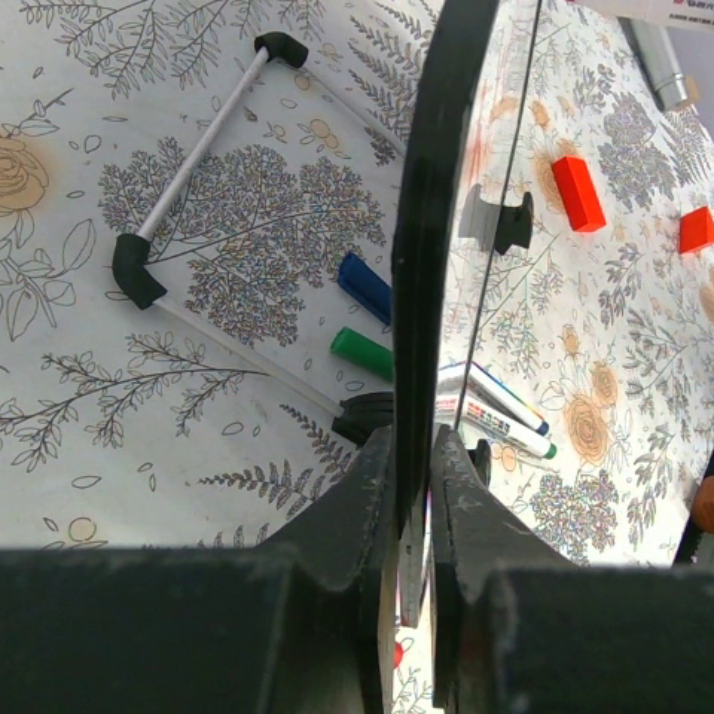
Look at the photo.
(1) The red block at (573, 179) sideways from the fingers: how far, in cm?
Solution: 10.5 right
(2) Quick one: depth of the red block at (573, 179), in cm?
Solution: 43.2
